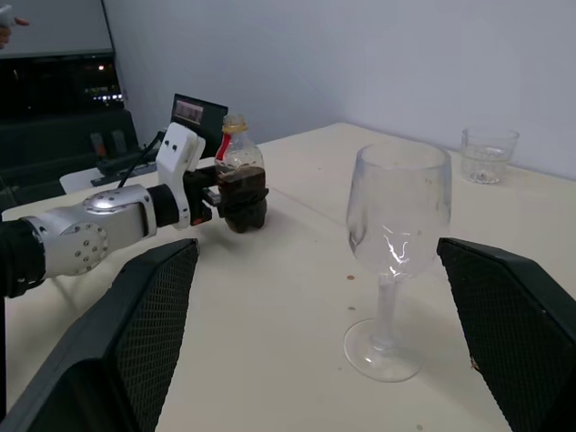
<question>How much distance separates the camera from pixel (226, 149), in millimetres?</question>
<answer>432 millimetres</answer>
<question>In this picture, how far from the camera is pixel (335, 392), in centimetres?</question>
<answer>27.7 centimetres</answer>
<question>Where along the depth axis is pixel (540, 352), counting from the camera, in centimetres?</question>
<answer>6.4 centimetres</answer>
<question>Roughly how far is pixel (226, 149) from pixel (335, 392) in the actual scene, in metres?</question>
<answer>0.290 metres</answer>
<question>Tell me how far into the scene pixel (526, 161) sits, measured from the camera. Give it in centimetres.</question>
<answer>60.8 centimetres</answer>
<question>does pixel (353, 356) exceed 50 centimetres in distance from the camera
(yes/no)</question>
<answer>no</answer>
